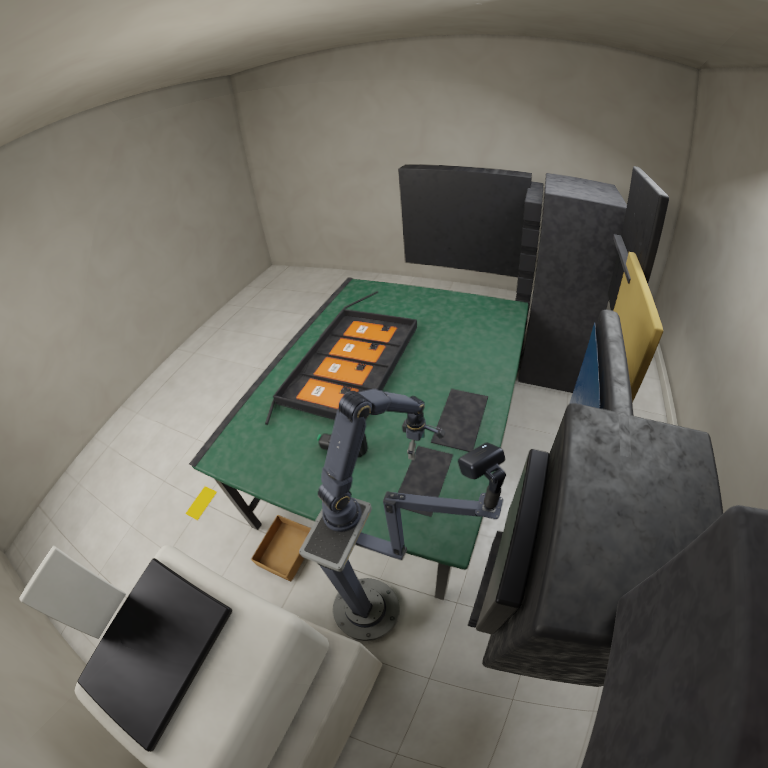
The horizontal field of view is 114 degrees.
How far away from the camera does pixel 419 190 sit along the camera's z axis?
2.62 m

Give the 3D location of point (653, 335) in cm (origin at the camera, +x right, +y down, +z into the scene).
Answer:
(96.0, -17.3, 114.2)

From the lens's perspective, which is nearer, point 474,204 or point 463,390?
point 463,390

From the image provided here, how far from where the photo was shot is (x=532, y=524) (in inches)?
32.66

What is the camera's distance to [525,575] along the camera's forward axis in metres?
0.74

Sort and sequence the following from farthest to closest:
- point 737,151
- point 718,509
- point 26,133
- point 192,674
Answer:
point 26,133 → point 737,151 → point 192,674 → point 718,509

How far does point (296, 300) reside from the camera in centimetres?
429.1

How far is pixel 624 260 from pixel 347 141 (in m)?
3.15

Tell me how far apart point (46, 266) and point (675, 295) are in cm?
544.6

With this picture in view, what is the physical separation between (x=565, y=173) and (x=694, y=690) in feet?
12.56

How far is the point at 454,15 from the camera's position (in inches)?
65.44

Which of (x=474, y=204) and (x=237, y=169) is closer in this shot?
(x=474, y=204)

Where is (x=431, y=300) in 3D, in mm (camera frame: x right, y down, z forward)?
(331, -582, 2644)

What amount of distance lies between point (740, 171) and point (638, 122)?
1.25 m

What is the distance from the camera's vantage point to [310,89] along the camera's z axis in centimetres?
321.2

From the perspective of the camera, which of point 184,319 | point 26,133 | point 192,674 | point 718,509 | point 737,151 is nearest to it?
point 718,509

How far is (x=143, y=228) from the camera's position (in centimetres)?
305.0

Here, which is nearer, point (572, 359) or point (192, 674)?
point (192, 674)

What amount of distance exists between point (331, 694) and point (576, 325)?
256.8 cm

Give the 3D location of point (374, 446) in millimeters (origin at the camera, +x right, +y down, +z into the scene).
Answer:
(-44, 289, 1773)

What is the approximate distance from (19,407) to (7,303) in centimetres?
85.8

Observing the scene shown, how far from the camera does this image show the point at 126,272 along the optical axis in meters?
3.01

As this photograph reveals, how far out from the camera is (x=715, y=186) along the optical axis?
73.71 inches
